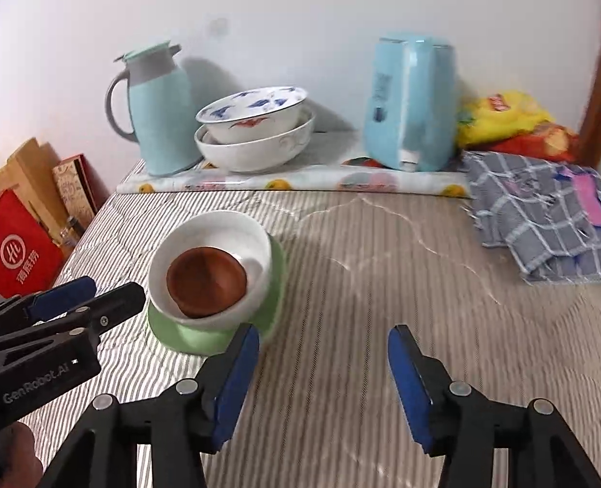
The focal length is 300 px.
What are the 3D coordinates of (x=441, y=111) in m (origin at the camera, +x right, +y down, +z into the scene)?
(0.193, -0.187, 0.349)

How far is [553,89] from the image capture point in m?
0.363

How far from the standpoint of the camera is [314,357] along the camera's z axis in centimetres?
26.2

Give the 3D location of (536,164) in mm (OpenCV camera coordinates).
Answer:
(325, -116, 304)

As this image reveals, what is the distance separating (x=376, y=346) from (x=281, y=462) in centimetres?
13.9

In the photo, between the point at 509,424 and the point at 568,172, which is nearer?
the point at 509,424

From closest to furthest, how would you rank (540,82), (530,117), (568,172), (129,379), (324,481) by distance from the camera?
(324,481) → (129,379) → (568,172) → (530,117) → (540,82)

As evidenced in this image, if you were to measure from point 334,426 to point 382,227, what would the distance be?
9.44 inches

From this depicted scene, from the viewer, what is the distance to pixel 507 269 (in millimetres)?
291

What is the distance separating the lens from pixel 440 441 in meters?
0.060

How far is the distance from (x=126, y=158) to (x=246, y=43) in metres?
0.448

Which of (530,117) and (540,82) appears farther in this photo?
(540,82)

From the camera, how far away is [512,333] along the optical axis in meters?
0.239

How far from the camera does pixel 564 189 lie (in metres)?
0.286

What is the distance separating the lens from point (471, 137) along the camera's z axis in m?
0.394

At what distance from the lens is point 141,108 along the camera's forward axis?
414 mm

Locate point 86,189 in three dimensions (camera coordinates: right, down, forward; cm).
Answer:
(-64.6, -16.8, 71.1)

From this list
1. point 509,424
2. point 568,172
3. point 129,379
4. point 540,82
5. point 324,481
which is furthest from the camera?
point 540,82

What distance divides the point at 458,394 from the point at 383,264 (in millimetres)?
260

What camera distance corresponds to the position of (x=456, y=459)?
48 millimetres

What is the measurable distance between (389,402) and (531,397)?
0.486ft

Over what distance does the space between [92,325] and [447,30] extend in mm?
588

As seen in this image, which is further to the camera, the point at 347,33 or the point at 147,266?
the point at 347,33
